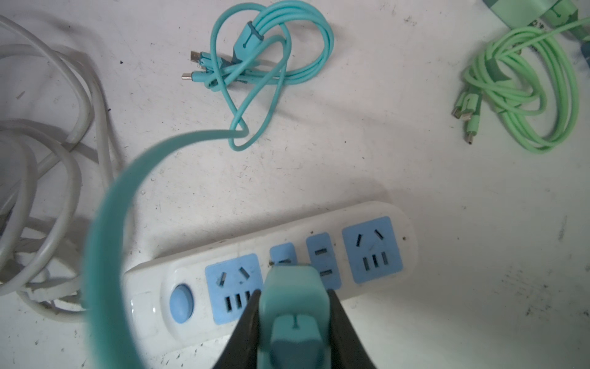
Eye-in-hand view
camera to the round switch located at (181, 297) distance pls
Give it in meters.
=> 0.126 metres
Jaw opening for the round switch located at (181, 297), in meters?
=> 0.015 metres
